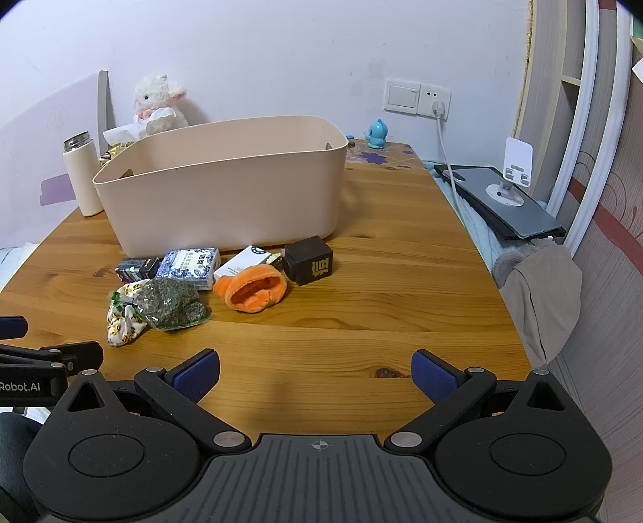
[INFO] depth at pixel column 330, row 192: 31.1 centimeters
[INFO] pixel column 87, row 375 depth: 7.0 centimeters
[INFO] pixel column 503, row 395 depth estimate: 7.7 centimeters
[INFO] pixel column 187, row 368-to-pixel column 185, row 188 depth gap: 16.4 centimeters
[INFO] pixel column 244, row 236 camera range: 32.2 centimeters
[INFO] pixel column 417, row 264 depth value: 33.7 centimeters
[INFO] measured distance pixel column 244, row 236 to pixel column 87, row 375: 26.4 centimeters
